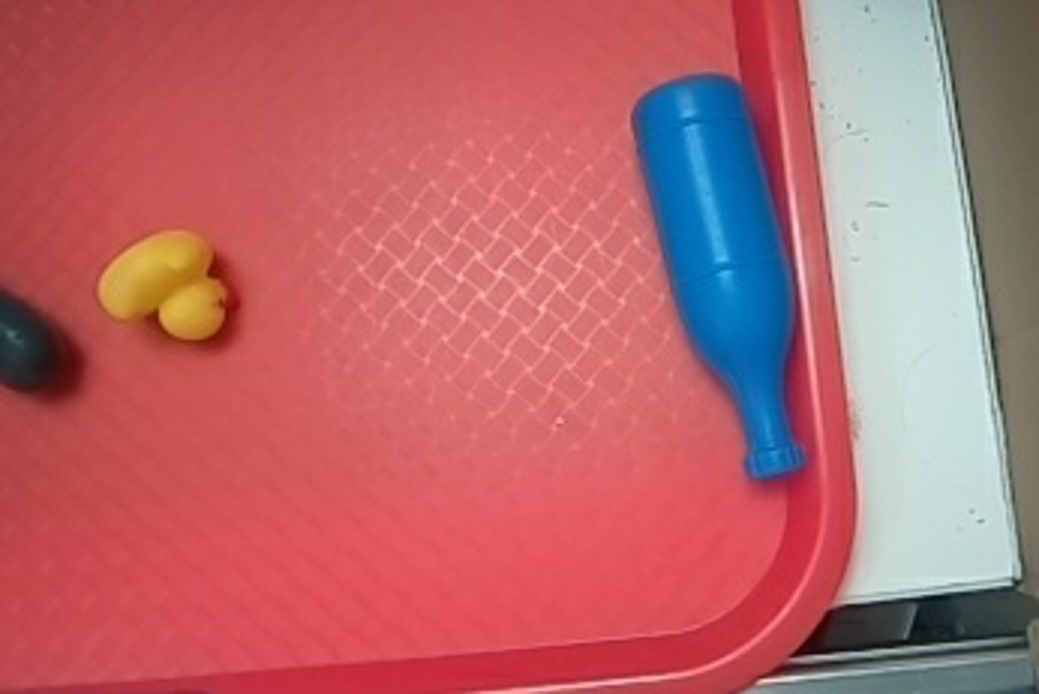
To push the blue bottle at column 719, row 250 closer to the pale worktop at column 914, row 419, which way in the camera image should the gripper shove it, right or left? right
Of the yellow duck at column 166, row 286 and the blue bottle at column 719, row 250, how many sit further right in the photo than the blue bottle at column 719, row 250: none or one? none
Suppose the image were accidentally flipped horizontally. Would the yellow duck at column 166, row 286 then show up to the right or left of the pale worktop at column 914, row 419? right
